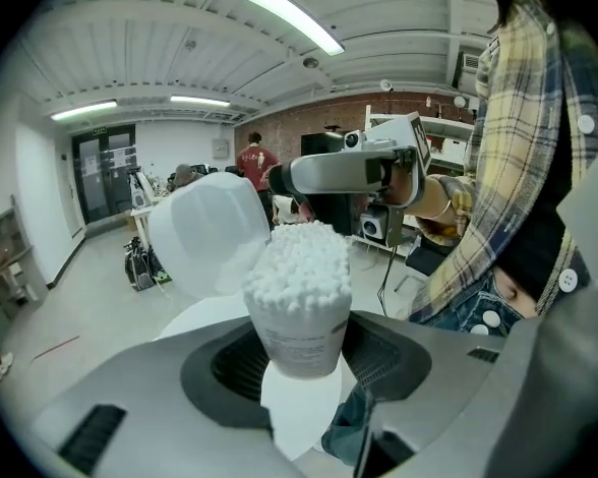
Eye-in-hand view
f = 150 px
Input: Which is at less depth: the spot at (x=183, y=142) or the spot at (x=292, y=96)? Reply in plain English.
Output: In the depth comparison of the spot at (x=183, y=142) and the spot at (x=292, y=96), the closer one is the spot at (x=292, y=96).
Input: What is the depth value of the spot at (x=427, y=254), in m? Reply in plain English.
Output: The distance between the lens and the spot at (x=427, y=254) is 1.22 m.
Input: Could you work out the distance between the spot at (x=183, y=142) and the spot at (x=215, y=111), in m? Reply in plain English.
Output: The direct distance between the spot at (x=183, y=142) and the spot at (x=215, y=111) works out to 1.26 m.
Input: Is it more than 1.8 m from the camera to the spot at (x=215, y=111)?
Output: Yes
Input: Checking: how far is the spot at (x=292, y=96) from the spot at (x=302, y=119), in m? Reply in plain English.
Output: Measured in 3D, the distance from the spot at (x=292, y=96) to the spot at (x=302, y=119) is 0.72 m.
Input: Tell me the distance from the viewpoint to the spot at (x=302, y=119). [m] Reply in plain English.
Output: The range from the camera to the spot at (x=302, y=119) is 2.79 m.
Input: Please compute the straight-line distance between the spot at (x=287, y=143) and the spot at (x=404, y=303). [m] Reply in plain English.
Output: As the crow flies, the spot at (x=287, y=143) to the spot at (x=404, y=303) is 3.66 m.
